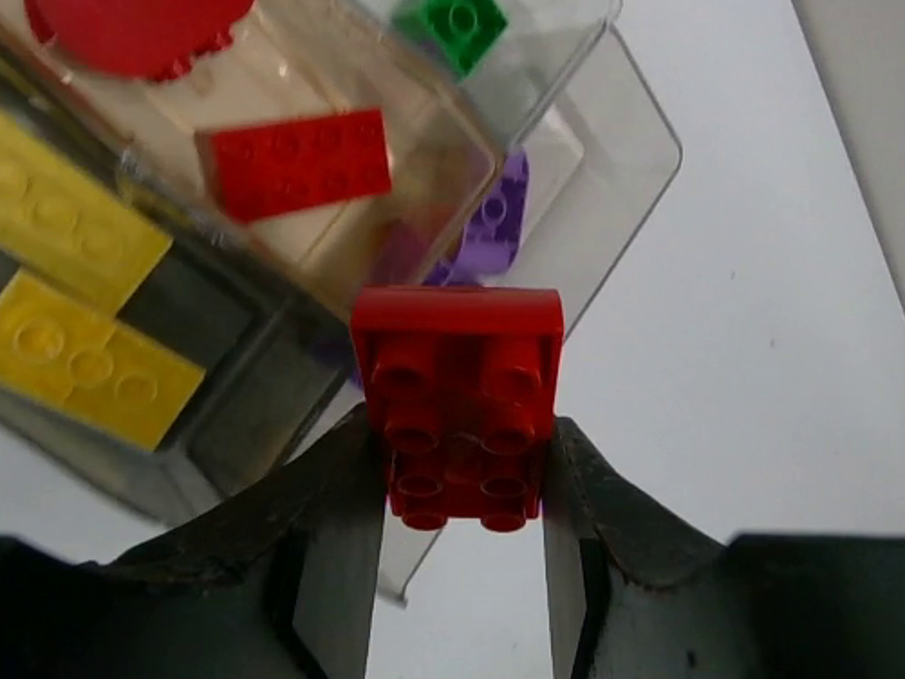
Leaving out the nearer of the square green one-stud lego at column 450, row 13 and the red lego at column 459, row 362 to the camera, is the red lego at column 459, row 362 the one left? Answer in JSON.
=> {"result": "no"}
If the gripper always grabs whichever remaining object is closest to the camera, would it grab the square green one-stud lego at column 450, row 13 earlier than the red lego at column 459, row 362? Answer in JSON.
=> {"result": "no"}
